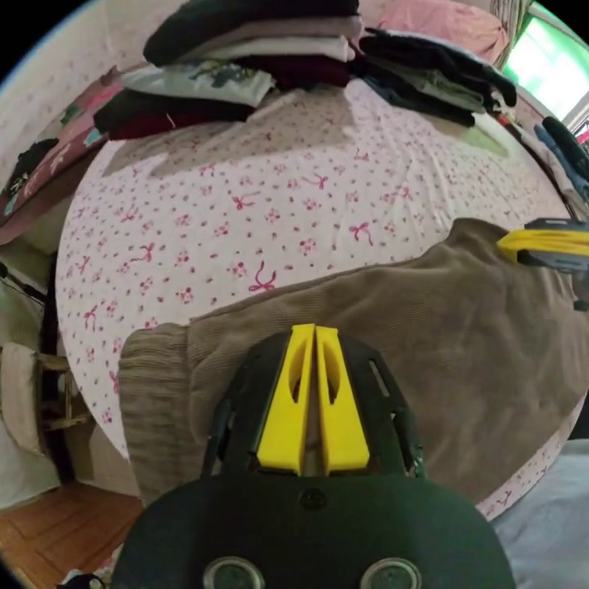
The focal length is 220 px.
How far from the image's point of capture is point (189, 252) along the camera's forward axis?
21.3 centimetres

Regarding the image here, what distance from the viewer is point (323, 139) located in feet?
0.922

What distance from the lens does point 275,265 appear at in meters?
0.206

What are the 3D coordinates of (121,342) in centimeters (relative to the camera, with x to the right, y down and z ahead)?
(-18.0, 4.1, 18.3)

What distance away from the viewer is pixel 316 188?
0.795 ft

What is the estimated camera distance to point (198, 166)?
0.261 metres

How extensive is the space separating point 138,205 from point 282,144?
20.8 cm

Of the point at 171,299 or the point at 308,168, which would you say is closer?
the point at 171,299

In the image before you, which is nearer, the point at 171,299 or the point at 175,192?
the point at 171,299

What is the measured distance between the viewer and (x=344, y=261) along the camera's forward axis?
20.9 centimetres

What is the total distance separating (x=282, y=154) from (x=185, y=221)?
0.152 m

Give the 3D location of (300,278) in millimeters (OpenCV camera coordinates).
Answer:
(6, -15, 202)

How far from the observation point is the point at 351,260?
0.209 metres

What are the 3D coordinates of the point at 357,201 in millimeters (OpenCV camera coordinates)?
(70, -109, 237)

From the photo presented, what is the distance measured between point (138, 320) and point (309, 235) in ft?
0.627

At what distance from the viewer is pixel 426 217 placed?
0.768 feet

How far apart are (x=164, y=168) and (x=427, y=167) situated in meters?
0.386

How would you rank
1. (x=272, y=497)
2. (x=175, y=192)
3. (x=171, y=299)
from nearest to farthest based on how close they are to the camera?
(x=272, y=497) < (x=171, y=299) < (x=175, y=192)

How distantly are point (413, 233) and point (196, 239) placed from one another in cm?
23.5

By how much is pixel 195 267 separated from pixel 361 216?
0.592 feet

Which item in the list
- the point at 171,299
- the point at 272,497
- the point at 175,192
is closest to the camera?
the point at 272,497

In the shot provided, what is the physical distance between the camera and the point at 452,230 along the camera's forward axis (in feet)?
0.707

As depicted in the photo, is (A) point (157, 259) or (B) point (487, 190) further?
(B) point (487, 190)
